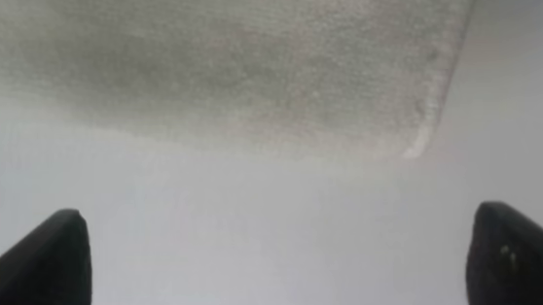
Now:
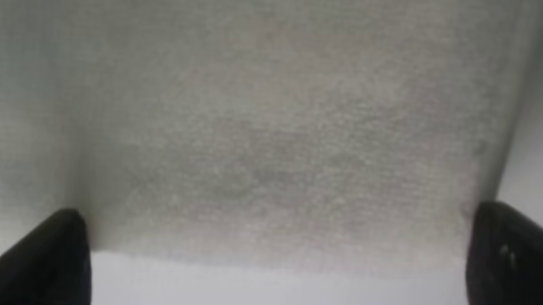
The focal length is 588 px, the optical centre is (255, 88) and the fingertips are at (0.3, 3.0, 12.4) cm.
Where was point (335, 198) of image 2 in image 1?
[311, 92]
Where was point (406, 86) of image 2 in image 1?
[374, 1]
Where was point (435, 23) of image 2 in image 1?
out of view
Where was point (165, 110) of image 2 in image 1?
[169, 8]
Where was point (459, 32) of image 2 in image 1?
out of view
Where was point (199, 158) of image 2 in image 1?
[196, 53]
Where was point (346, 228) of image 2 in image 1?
[320, 117]
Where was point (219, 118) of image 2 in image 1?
[215, 19]
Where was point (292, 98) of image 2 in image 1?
[278, 6]
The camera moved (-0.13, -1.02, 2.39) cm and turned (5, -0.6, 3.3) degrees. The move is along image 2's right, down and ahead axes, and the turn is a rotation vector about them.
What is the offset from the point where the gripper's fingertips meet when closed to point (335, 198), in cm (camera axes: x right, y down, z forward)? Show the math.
Match in image 1: (311, 92)
Lens distortion: small
Corrected for the turn = (311, 92) rotated by (-5, 0.6, -3.3) degrees = (319, 140)
Shift in y = 140 - 198 = -58 px
Pixels from centre = 140 - 88 = 52 px
Depth = (focal length * move down - pixels from centre * move ahead) / shift = (588 * (-1.02) - 52 * 2.39) / (-58) = (-599.76 - 124.28) / (-58) = -724.04 / (-58) = 12.5 cm
Right of the camera = (x - centre x) * depth / focal length = (335 - 255) * 12.5 / 588 = 1.7 cm
Down from the camera = (y - centre y) * depth / focal length = (198 - 88) * 12.5 / 588 = 2.3 cm
From the fingertips = (right, down, depth) - fingertips = (1.7, 2.3, 12.5) - (0.3, 3.0, 12.4) = (1.4, -0.7, 0.1) cm
Between the fingers? yes
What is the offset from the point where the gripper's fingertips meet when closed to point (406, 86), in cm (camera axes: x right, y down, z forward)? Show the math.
Match in image 1: (374, 1)
Lens distortion: small
Corrected for the turn = (374, 1) rotated by (-5, 0.6, -3.3) degrees = (376, 46)
Shift in y = 46 - 86 = -40 px
Pixels from centre = 46 - 88 = -42 px
Depth = (focal length * move down - pixels from centre * move ahead) / shift = (588 * (-1.02) - (-42) * 2.39) / (-40) = (-599.76 - (-100.38)) / (-40) = -499.38 / (-40) = 12.5 cm
Right of the camera = (x - centre x) * depth / focal length = (406 - 255) * 12.5 / 588 = 3.2 cm
Down from the camera = (y - centre y) * depth / focal length = (86 - 88) * 12.5 / 588 = 0.0 cm
From the fingertips = (right, down, depth) - fingertips = (3.2, 0.0, 12.5) - (0.3, 3.0, 12.4) = (2.9, -3.0, 0.1) cm
Between the fingers? no
